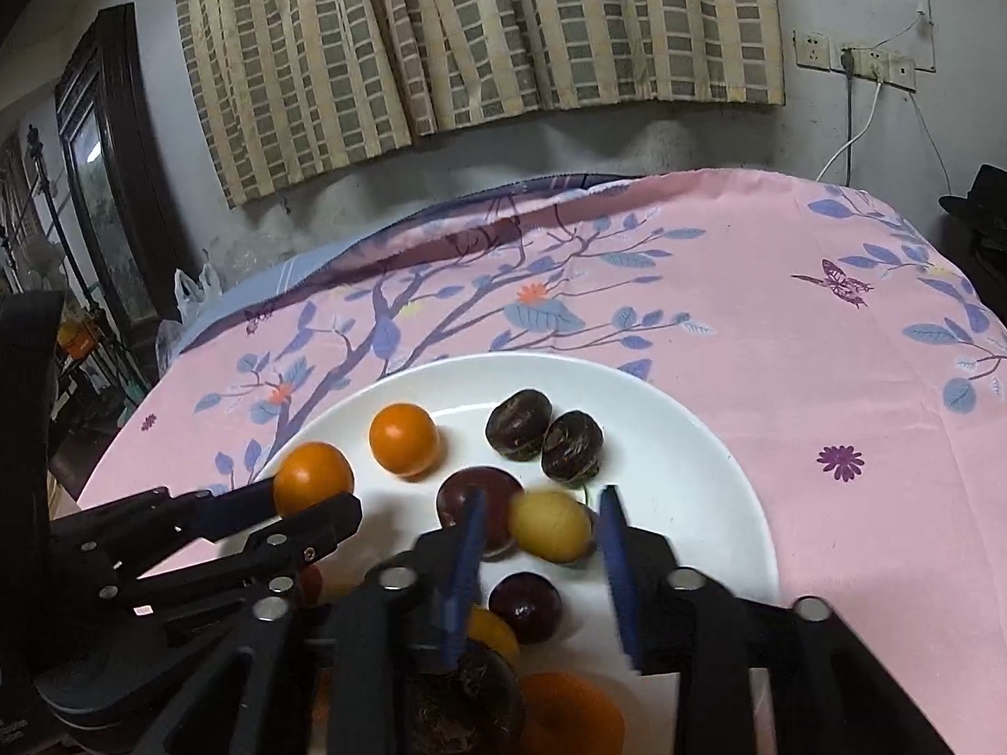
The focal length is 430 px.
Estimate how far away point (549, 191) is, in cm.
41.5
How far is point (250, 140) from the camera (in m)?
0.764
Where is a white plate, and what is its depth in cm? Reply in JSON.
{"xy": [678, 479], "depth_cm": 18.4}
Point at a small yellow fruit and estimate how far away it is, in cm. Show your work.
Position in the image: (550, 523)
Endpoints: (550, 489), (550, 561)
Span in the image = 561 − 489 = 72 px
Actual span ≈ 2.8 cm
Depth = focal length × actual span ÷ span in the image = 430 × 2.8 ÷ 72 = 16.7 cm
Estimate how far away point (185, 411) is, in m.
0.329
